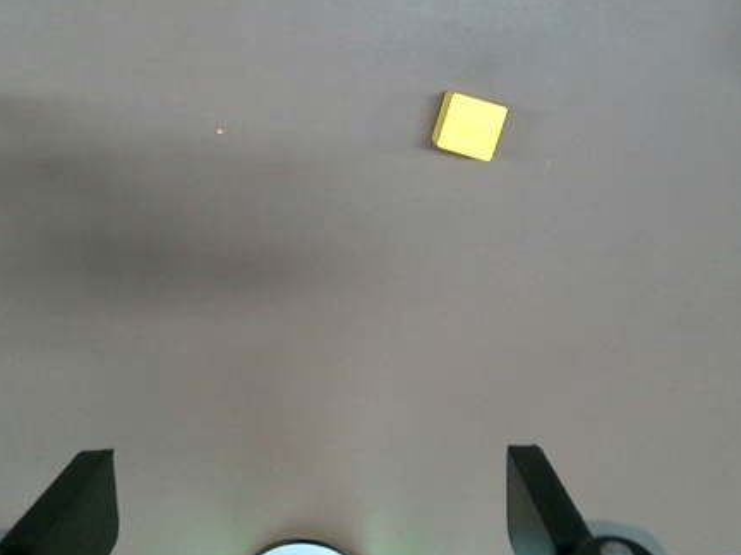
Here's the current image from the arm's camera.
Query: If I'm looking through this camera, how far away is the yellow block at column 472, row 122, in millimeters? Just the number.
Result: 576
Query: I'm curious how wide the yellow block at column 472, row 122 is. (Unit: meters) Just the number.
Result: 0.055
